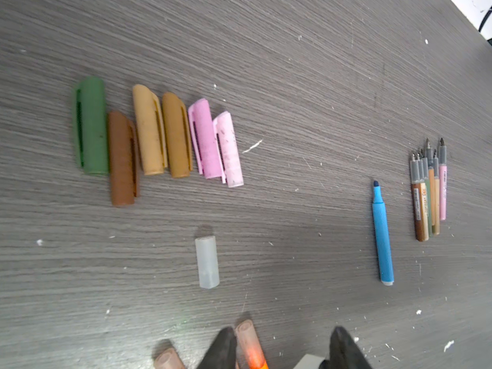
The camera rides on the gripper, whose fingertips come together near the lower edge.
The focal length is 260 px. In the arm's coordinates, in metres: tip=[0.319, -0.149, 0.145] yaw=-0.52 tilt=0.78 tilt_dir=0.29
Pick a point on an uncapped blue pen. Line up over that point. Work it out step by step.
Uncapped blue pen: pixel (382, 234)
Spot straight below the gripper: (181, 274)
Gap right in the image: about 0.236 m
Gap up in the image: about 0.019 m
Image right, in the arm's axes = (cos(yaw), sin(yaw)) = (cos(-0.52), sin(-0.52)) = (0.868, -0.497)
Image up, in the arm's axes = (-sin(yaw), cos(yaw)) = (0.497, 0.868)
Move = gap right * image right + gap up * image up = 0.236 * (0.868, -0.497) + 0.019 * (0.497, 0.868) = (0.214, -0.101) m
Goal = tip + move = (0.319, -0.149) + (0.214, -0.101) = (0.533, -0.250) m
Distance to move = sqrt(0.214^2 + (-0.101)^2) = 0.237 m
Lined up already (within 0.02 m)? 0.237 >= 0.02, so no
